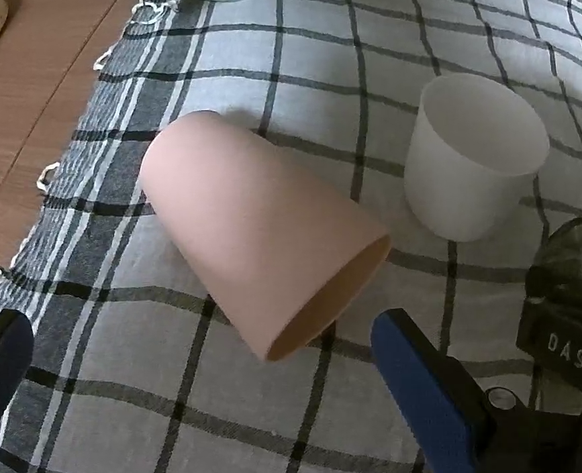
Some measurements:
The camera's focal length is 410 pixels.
So is the pink cup located at <261, 237> further from the camera than 30 centimetres, would you say? Write 1 for yes and 0 for no. 0
Is it pixel <123, 241> or pixel <321, 432> that's closer to the camera? Pixel <321, 432>.
Which one is less deep in the scene, pixel <410, 303> or pixel <495, 42>? Pixel <410, 303>.
